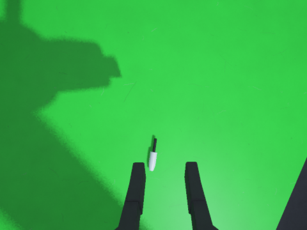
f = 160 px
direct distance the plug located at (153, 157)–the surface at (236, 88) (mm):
157
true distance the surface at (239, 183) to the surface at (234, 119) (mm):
93
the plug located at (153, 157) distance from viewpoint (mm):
211
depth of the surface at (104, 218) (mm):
211
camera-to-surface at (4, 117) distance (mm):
205
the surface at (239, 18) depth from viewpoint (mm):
242
